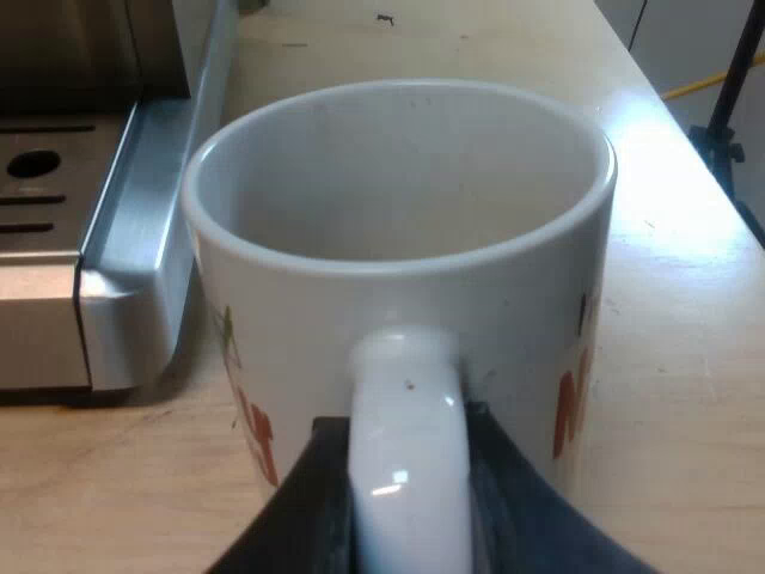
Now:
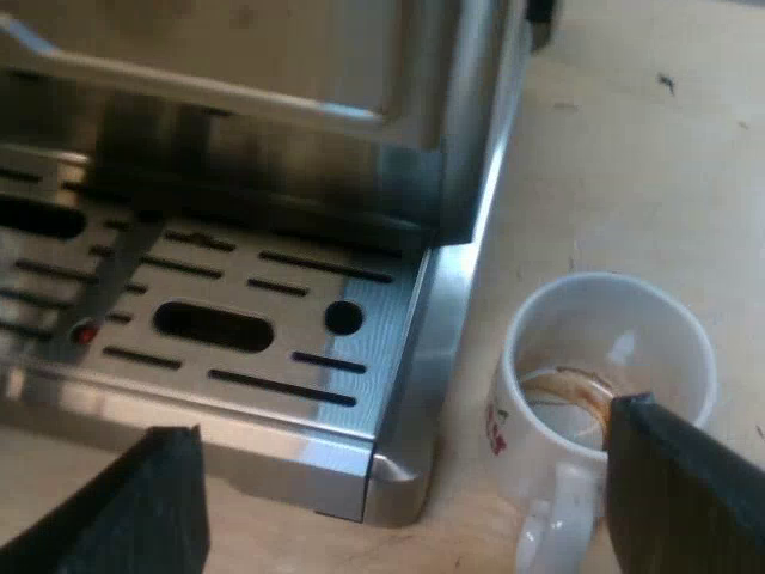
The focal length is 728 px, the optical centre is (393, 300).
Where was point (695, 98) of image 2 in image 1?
[417, 26]
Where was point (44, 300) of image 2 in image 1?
out of view
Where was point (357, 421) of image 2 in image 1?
[56, 243]
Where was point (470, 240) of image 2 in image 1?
[188, 96]
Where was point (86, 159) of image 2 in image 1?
out of view
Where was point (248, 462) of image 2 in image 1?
out of view
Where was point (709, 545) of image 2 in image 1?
on the gripper
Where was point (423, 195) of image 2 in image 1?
[113, 31]
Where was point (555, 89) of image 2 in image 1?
[282, 34]
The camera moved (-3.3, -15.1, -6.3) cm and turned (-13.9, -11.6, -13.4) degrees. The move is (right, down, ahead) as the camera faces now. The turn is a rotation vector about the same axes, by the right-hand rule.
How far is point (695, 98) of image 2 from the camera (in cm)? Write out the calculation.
Match in image 1: (417, 26)
Lens distortion: small
Without the rotation = (417, 26) rotated by (13.9, 11.6, 13.4) degrees = (679, -181)
Parallax in y = -181 − 98 = -279 px
Pixels from centre = -181 − 300 = -481 px
Depth = (focal length × move down − pixels from centre × move ahead) ÷ parallax = (728 × (-15.1) − (-481) × (-6.3)) ÷ (-279) = (-10992.8 − 3030.3) ÷ (-279) = -14023.1 ÷ (-279) = 50.3 cm
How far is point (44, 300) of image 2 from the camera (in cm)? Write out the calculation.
Match in image 1: out of view, so can't triangulate
Estimated depth ≈ 33.9 cm
